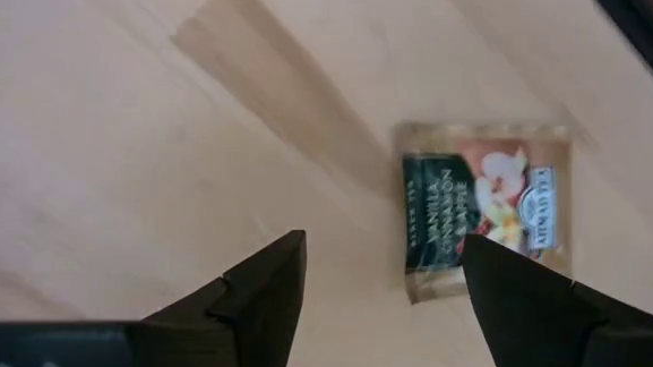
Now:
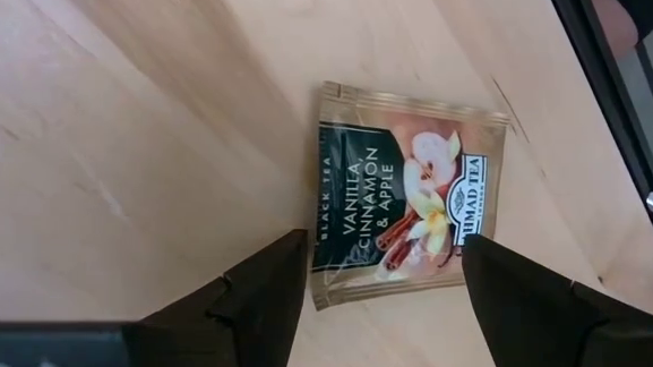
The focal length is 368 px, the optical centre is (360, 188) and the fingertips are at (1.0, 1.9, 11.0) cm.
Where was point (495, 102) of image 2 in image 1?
[558, 118]
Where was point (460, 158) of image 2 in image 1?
[527, 171]
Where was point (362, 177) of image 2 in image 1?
[441, 194]
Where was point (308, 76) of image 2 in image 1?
[390, 117]
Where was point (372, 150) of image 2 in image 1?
[447, 171]
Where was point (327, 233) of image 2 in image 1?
[416, 241]
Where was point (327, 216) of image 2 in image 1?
[414, 227]
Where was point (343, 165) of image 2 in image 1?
[424, 186]
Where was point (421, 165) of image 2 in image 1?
[491, 181]
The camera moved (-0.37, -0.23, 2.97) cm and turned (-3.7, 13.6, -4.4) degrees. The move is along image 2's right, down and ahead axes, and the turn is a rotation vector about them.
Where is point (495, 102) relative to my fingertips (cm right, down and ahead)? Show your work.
In image 1: (558, 118)
Lens distortion: small
Corrected for the turn = (558, 118) rotated by (3.7, -13.6, 4.4) degrees = (463, 112)
Disparity in x = 463 - 495 = -32 px
Pixels from centre = 463 - 360 = 103 px
Depth = (focal length * move right - pixels from centre * move ahead) / disparity = (368 * (-0.37) - 103 * 2.97) / (-32) = (-136.16 - 305.91) / (-32) = -442.07 / (-32) = 13.8 cm
Right of the camera = (x - centre x) * depth / focal length = (495 - 360) * 13.8 / 368 = 5.1 cm
Down from the camera = (y - centre y) * depth / focal length = (102 - 188) * 13.8 / 368 = -3.2 cm
Offset = (right, down, depth) - fingertips = (5.1, -3.2, 13.8) - (1.0, 1.9, 11.0) = (4.1, -5.1, 2.8) cm
Would closing now pinch that exact spot? no
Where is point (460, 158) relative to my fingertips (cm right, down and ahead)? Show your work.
In image 1: (527, 171)
Lens distortion: small
Corrected for the turn = (527, 171) rotated by (3.7, -13.6, 4.4) degrees = (432, 158)
Disparity in x = 432 - 460 = -28 px
Pixels from centre = 432 - 360 = 72 px
Depth = (focal length * move right - pixels from centre * move ahead) / disparity = (368 * (-0.37) - 72 * 2.97) / (-28) = (-136.16 - 213.84) / (-28) = -350 / (-28) = 12.5 cm
Right of the camera = (x - centre x) * depth / focal length = (460 - 360) * 12.5 / 368 = 3.4 cm
Down from the camera = (y - centre y) * depth / focal length = (158 - 188) * 12.5 / 368 = -1.0 cm
Offset = (right, down, depth) - fingertips = (3.4, -1.0, 12.5) - (1.0, 1.9, 11.0) = (2.4, -2.9, 1.5) cm
Would closing now pinch that exact spot? no
